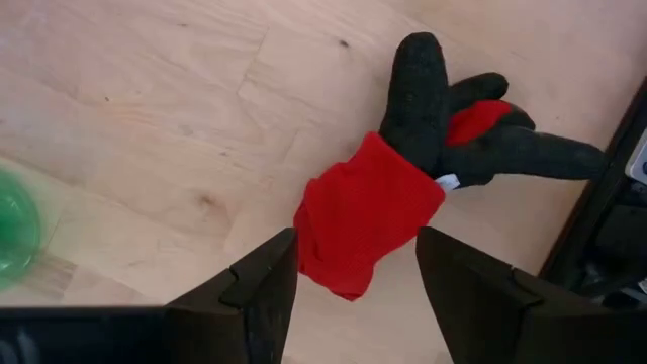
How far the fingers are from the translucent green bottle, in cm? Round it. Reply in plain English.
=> The distance separating the translucent green bottle from the fingertips is 23 cm.
